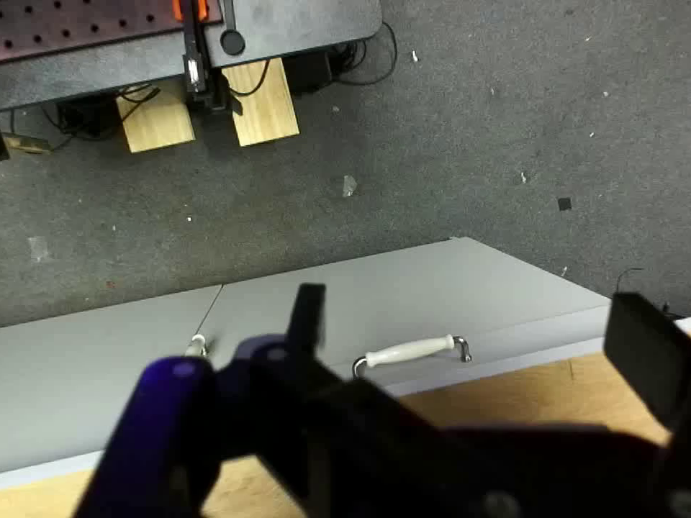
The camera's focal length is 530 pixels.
1. Give me the depth of point x=643, y=167. Report lengths in centimetres.
119.5 cm
2. 50 cm: is point x=12, y=163 farther than that from the camera?
Yes
3. distance camera point x=581, y=384
Report lengths in centimetres.
46.4 cm
4. I need to know if point x=593, y=302 is closer than 100 cm to the camera.
Yes
5. What depth does the camera see point x=657, y=174 at in centimetres?
120.0 cm
6. Let me know whether point x=682, y=219 is farther from the camera than 180 cm.
No
